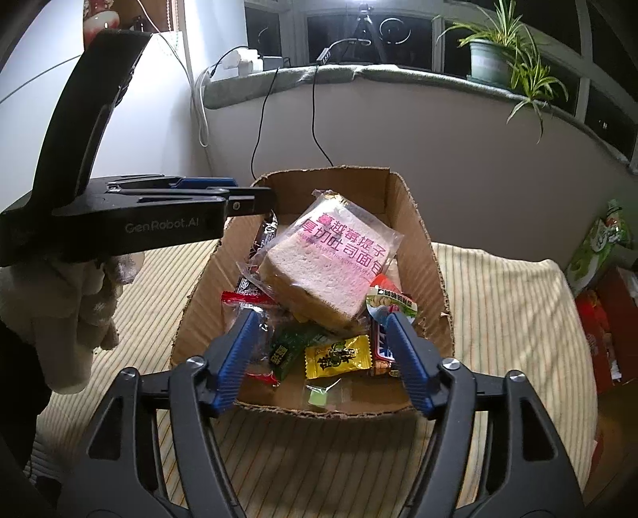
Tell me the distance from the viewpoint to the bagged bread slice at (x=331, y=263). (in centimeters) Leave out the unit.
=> 18.5
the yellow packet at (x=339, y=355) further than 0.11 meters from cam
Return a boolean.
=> True
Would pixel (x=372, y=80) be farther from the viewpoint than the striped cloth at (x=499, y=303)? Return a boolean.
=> True
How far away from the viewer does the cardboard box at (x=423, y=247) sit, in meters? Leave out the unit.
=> 0.190
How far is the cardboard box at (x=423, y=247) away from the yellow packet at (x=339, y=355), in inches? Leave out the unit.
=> 4.2
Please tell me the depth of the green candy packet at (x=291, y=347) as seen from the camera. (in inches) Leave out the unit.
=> 7.0
